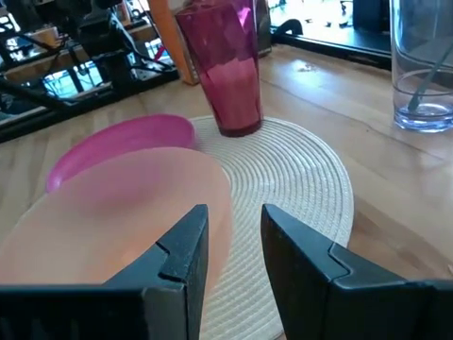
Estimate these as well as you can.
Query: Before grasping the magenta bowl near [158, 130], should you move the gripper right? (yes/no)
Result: no
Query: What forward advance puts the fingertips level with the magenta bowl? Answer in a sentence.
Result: The approach-axis offset between the TCP and the magenta bowl is 362 mm.
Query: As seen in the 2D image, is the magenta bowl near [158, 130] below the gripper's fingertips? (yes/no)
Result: No.
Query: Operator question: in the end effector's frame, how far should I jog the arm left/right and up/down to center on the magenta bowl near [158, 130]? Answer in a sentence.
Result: The gripper should go 102 mm to the left and 52 mm down.
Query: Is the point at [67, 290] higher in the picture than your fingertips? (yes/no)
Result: No.
